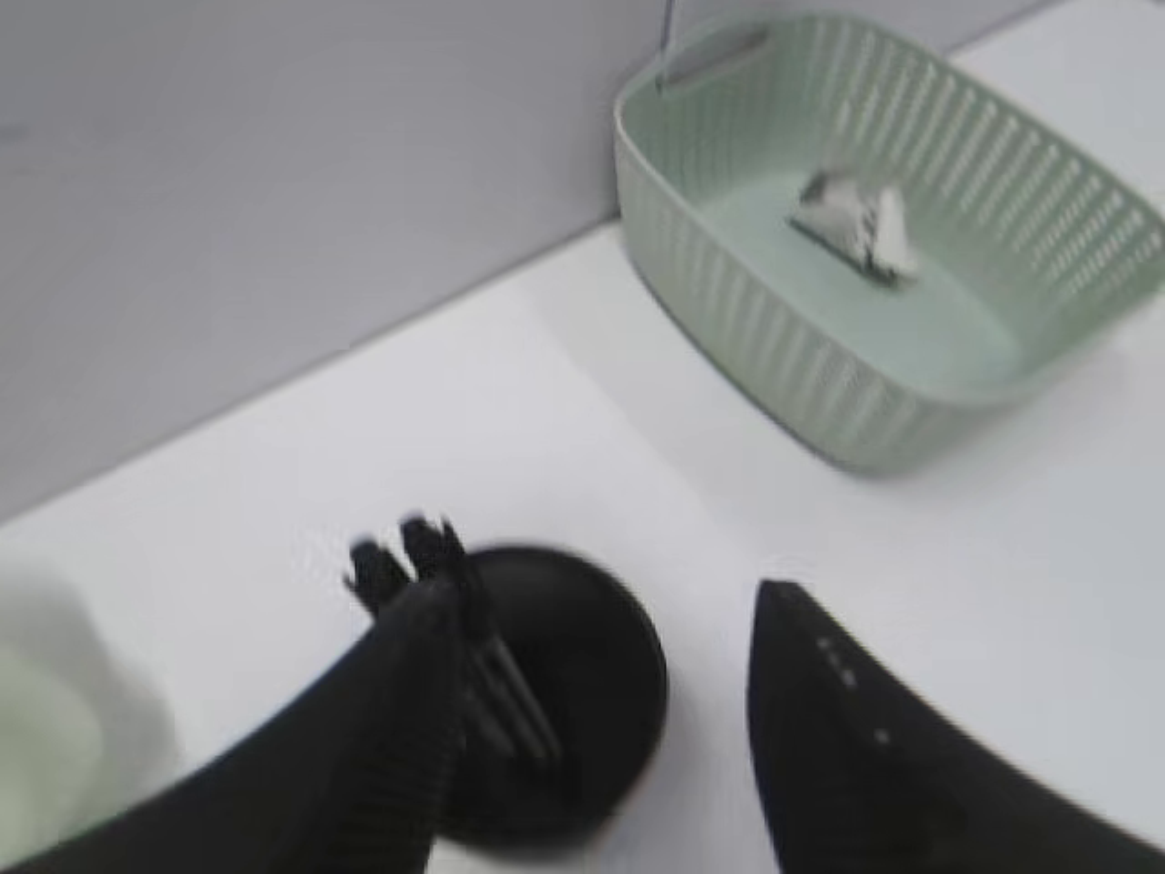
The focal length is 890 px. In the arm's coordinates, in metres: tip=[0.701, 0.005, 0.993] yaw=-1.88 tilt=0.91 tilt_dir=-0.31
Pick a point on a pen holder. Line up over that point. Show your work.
Pen holder: pixel (548, 692)
Spot straight below the gripper: (588, 803)
Offset right in the picture ≈ -0.011 m
Offset up in the picture ≈ 0.027 m
Picture right, in the arm's axes = (cos(yaw), sin(yaw)) = (cos(-1.88), sin(-1.88)) = (-0.304, -0.953)
Picture up, in the arm's axes = (-sin(yaw), cos(yaw)) = (0.953, -0.304)
Move = offset right × picture right + offset up × picture up = -0.011 × (-0.304, -0.953) + 0.027 × (0.953, -0.304) = (0.029, 0.002) m
Target = tip + move = (0.701, 0.005) + (0.029, 0.002) = (0.730, 0.007) m
Length of the move = √(0.029² + 0.002²) = 0.029 m
Lined up before moving (within 0.02 m)? 0.029 ≥ 0.02, so no
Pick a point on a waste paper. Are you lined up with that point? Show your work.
Waste paper: pixel (856, 219)
Spot straight below the gripper: (588, 803)
Offset right in the picture ≈ 0.128 m
Offset up in the picture ≈ 0.272 m
Picture right, in the arm's axes = (cos(yaw), sin(yaw)) = (cos(-1.88), sin(-1.88)) = (-0.304, -0.953)
Picture up, in the arm's axes = (-sin(yaw), cos(yaw)) = (0.953, -0.304)
Move = offset right × picture right + offset up × picture up = 0.128 × (-0.304, -0.953) + 0.272 × (0.953, -0.304) = (0.220, -0.205) m
Target = tip + move = (0.701, 0.005) + (0.220, -0.205) = (0.921, -0.200) m
Length of the move = √(0.220² + (-0.205)²) = 0.301 m
Lined up (within 0.02 m)? 0.301 ≥ 0.02, so no
